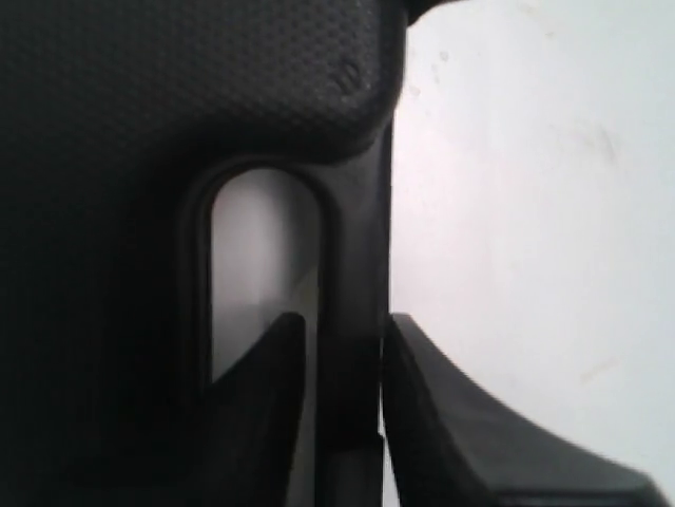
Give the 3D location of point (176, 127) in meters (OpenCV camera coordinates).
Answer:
(-0.025, -0.017, 0.082)

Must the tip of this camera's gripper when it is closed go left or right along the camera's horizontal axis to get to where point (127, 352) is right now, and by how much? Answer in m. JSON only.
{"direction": "left", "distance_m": 0.038}

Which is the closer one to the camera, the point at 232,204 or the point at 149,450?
the point at 149,450

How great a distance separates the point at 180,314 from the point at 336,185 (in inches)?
1.52

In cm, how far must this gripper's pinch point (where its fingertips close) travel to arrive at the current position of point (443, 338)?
4.1

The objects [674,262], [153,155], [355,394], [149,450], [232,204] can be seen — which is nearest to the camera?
[149,450]

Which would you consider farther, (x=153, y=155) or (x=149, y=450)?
(x=153, y=155)

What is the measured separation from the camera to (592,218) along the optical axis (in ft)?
0.49

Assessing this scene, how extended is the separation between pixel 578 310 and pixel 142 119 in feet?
0.43

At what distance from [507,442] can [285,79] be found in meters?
0.06

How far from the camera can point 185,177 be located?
91 millimetres

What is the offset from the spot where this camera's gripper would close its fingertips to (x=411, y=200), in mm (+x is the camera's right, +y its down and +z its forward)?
(19, -43, 22)

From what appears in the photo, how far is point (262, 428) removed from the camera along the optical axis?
72mm

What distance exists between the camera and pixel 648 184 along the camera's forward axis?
15.2 centimetres

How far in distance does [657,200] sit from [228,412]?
0.455ft

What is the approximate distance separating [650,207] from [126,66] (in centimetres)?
14.5

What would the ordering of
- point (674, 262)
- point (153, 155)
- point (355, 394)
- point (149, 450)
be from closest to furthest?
point (149, 450) < point (153, 155) < point (355, 394) < point (674, 262)

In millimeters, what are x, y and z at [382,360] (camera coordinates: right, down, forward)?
(10, 28, 115)

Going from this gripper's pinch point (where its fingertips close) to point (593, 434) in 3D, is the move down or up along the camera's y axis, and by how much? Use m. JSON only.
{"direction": "down", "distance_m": 0.028}

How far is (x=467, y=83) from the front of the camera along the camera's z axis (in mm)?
140

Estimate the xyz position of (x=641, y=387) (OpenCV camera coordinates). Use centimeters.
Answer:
(9.3, 4.7, 16.0)

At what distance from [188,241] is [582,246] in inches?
4.42

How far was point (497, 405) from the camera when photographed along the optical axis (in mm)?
79

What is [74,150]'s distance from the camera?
8.1 cm

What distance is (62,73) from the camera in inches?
3.10

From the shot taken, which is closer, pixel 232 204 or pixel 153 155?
pixel 153 155

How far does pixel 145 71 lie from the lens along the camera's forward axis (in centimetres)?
7.9
